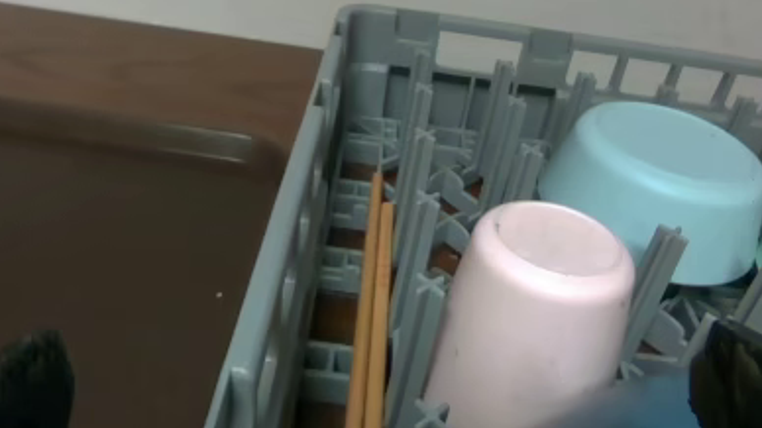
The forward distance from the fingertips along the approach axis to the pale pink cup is 9.1 centimetres.
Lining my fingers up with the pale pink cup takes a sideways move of 5.1 centimetres to the right.
